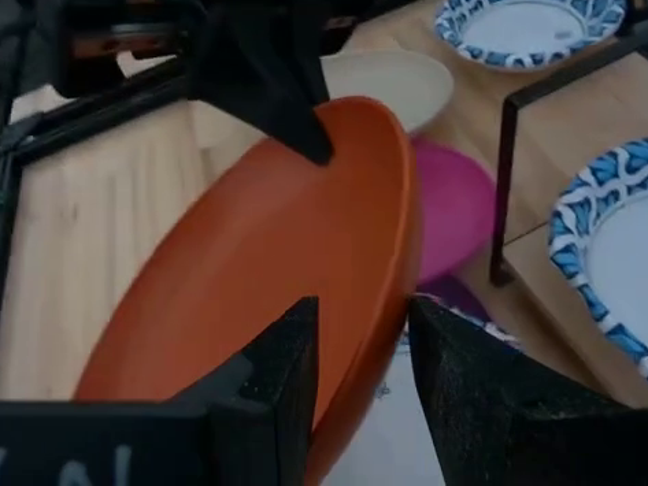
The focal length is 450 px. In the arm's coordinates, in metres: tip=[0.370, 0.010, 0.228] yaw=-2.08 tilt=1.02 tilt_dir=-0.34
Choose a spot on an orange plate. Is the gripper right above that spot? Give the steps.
Orange plate: at (299, 230)
Spot straight below the gripper: (372, 321)
Error right in the image: about -0.041 m
Error up in the image: about 0.079 m
Image right, in the arm's axes = (cos(yaw), sin(yaw)) = (cos(-2.08), sin(-2.08)) = (-0.487, -0.873)
Image up, in the arm's axes = (-sin(yaw), cos(yaw)) = (0.873, -0.487)
Move = error right * image right + error up * image up = -0.041 * (-0.487, -0.873) + 0.079 * (0.873, -0.487) = (0.089, -0.003) m
New position = tip + move = (0.370, 0.010) + (0.089, -0.003) = (0.459, 0.007) m
Distance to move = sqrt(0.089^2 + (-0.003)^2) = 0.089 m
Lined up (within 0.02 m)? 0.089 >= 0.02, so no
